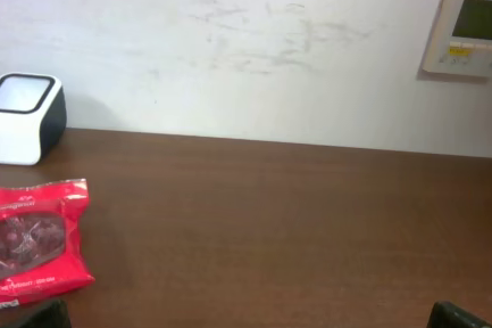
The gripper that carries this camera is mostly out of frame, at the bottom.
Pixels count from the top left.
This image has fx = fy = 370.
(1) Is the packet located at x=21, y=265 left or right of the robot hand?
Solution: left
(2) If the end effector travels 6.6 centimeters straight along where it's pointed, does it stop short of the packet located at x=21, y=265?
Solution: yes
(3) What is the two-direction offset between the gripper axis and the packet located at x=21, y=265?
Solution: 18.1 centimeters to the left, then 10.9 centimeters down
